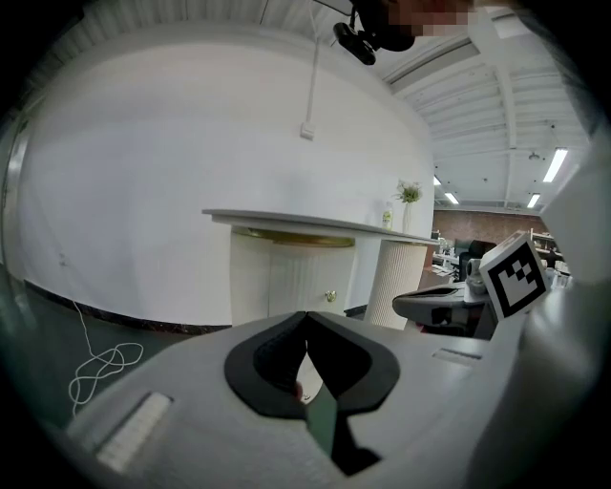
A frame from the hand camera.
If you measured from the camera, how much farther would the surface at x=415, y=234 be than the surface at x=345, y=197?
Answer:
approximately 0.466 m
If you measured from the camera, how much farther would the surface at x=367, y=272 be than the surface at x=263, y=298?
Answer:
approximately 0.860 m
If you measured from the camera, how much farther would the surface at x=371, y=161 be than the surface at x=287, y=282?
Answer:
approximately 0.728 m
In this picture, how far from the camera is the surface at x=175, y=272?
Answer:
approximately 0.630 m
